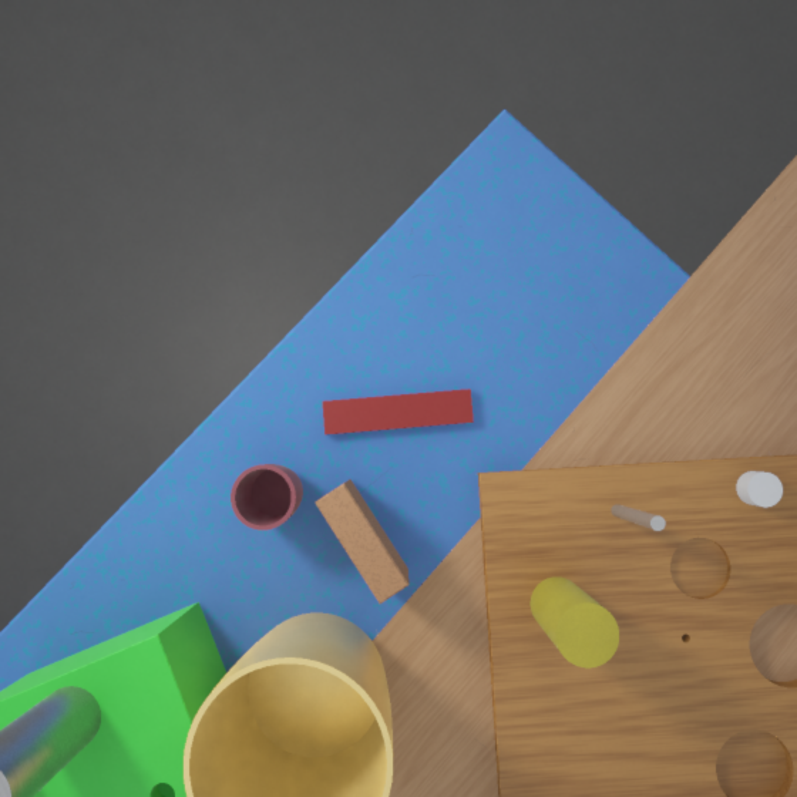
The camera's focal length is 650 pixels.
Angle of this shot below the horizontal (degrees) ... 86
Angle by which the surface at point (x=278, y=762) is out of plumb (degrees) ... 5
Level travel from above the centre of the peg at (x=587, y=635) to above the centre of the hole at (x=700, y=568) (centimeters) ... 7.8
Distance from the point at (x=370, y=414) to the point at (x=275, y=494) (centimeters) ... 6.7
